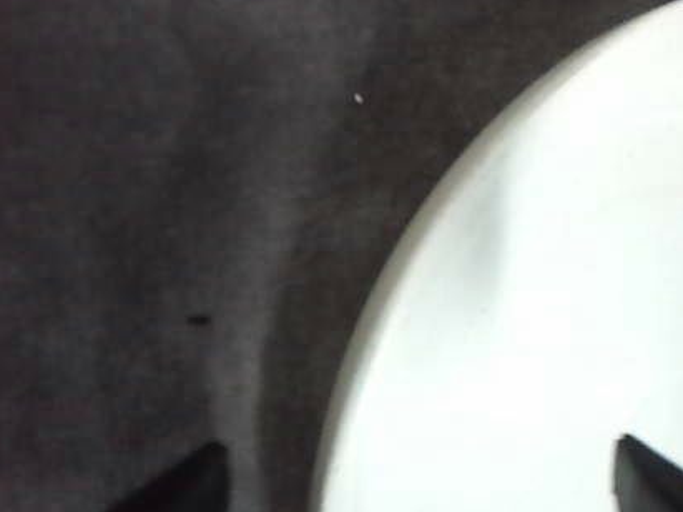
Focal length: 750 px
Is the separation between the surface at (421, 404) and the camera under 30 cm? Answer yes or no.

yes

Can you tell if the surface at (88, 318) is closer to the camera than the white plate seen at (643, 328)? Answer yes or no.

yes

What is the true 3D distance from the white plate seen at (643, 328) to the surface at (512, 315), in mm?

42 mm

